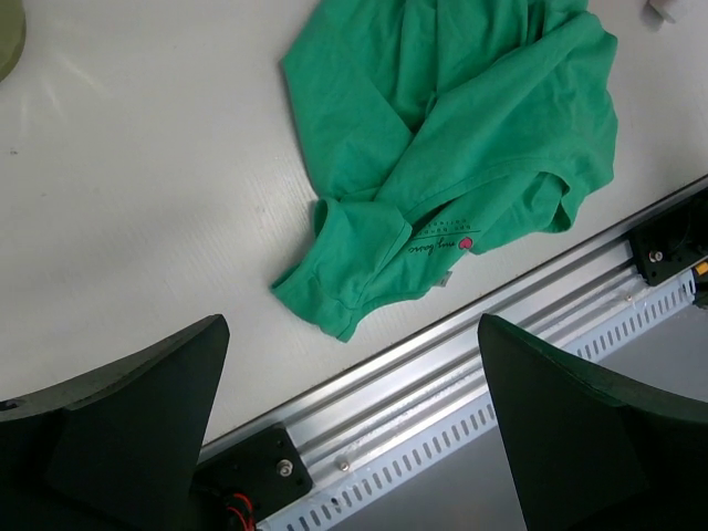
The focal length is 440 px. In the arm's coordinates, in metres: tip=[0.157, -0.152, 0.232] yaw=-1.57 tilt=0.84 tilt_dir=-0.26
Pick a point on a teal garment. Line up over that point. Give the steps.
Teal garment: at (456, 121)
Where the gripper would land: (284, 271)
Offset right in the picture: about 0.131 m
Offset up in the picture: about 0.118 m
Picture right, in the arm's axes = (cos(yaw), sin(yaw)) = (cos(-1.57), sin(-1.57)) = (0.001, -1.000)
Picture up, in the arm's axes = (-sin(yaw), cos(yaw)) = (1.000, 0.001)
Move = offset right * picture right + offset up * picture up = 0.131 * (0.001, -1.000) + 0.118 * (1.000, 0.001) = (0.118, -0.131) m
Goal = tip + move = (0.157, -0.152) + (0.118, -0.131) = (0.275, -0.283) m
Length of the move = sqrt(0.118^2 + (-0.131)^2) = 0.176 m
Lined up before the move (within 0.02 m)? 0.176 >= 0.02, so no
